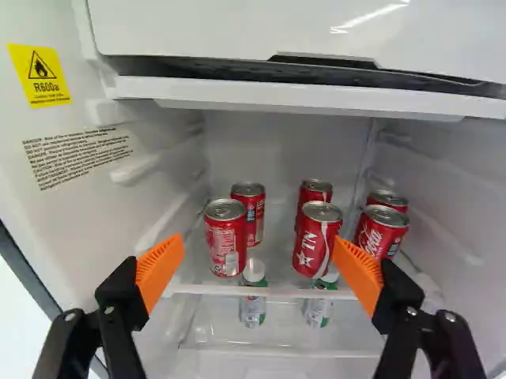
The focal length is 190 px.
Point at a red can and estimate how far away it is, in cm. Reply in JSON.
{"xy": [320, 223], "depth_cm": 23.6}
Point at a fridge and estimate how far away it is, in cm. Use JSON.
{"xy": [182, 100], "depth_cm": 17.2}
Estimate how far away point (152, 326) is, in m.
0.253
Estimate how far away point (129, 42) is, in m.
0.130
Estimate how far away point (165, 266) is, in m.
0.146
